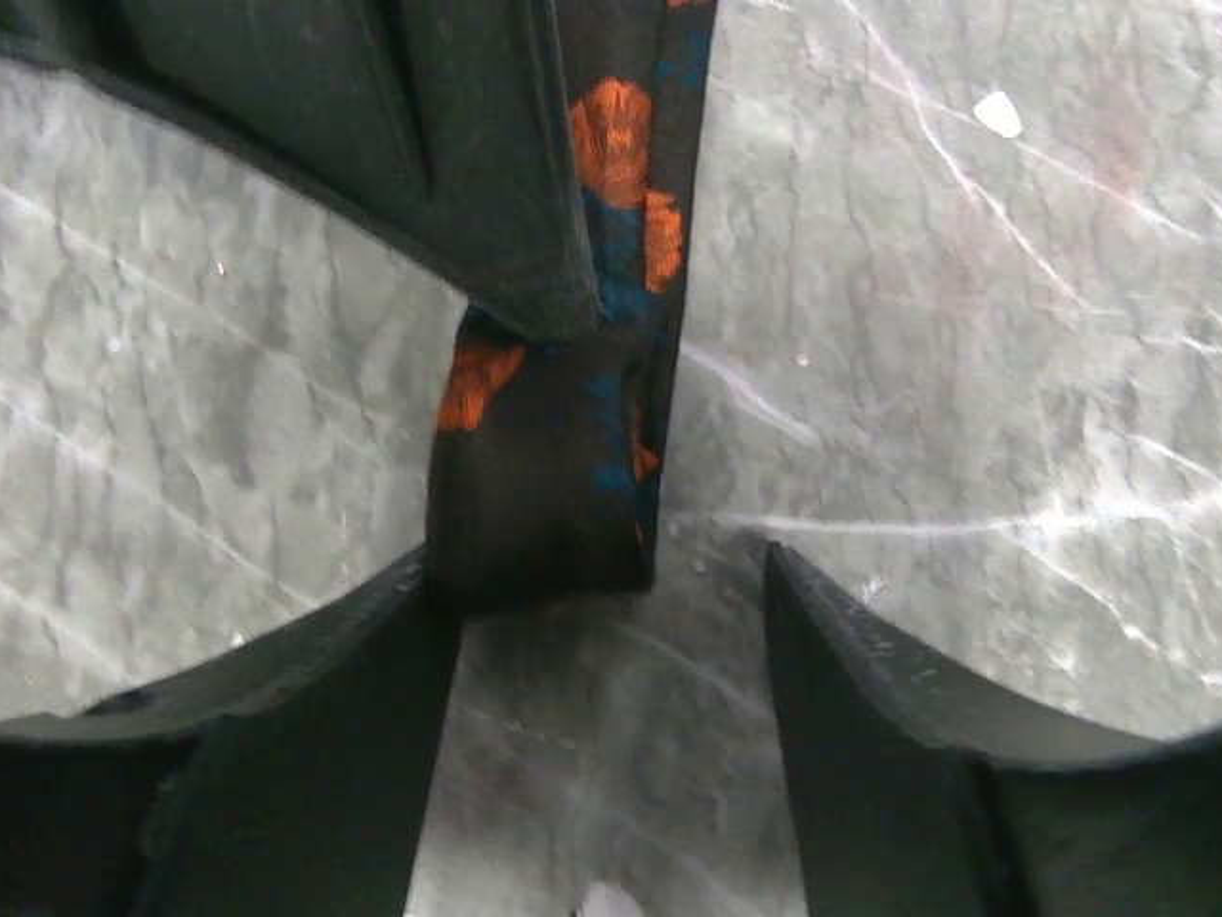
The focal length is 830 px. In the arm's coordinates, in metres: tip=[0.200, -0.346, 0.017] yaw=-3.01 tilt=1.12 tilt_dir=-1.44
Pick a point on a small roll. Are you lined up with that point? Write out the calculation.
Small roll: at (548, 478)
Where the gripper would land if it went straight down: (615, 560)
Offset right in the image ≈ -0.009 m
Offset up in the image ≈ 0.009 m
Image right, in the arm's axes = (cos(yaw), sin(yaw)) = (cos(-3.01), sin(-3.01)) = (-0.991, -0.131)
Image up, in the arm's axes = (-sin(yaw), cos(yaw)) = (0.131, -0.991)
Move = offset right * image right + offset up * image up = -0.009 * (-0.991, -0.131) + 0.009 * (0.131, -0.991) = (0.010, -0.008) m
Goal = tip + move = (0.200, -0.346) + (0.010, -0.008) = (0.210, -0.354) m
Length of the move = sqrt(0.010^2 + (-0.008)^2) = 0.013 m
Lined up (within 0.02 m)? 0.013 < 0.02, so yes
